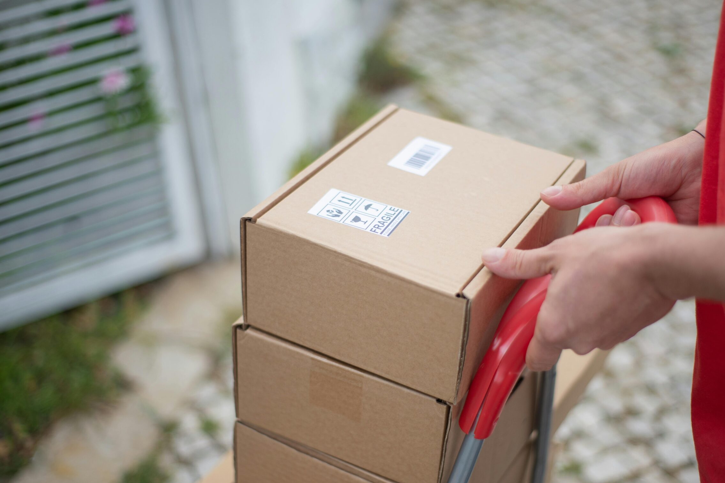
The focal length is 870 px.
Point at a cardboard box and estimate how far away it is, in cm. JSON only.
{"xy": [420, 256], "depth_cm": 71.9}
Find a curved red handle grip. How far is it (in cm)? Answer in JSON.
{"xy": [523, 329], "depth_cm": 73.4}
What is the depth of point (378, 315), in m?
0.722
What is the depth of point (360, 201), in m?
0.773
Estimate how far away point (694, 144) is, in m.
0.811
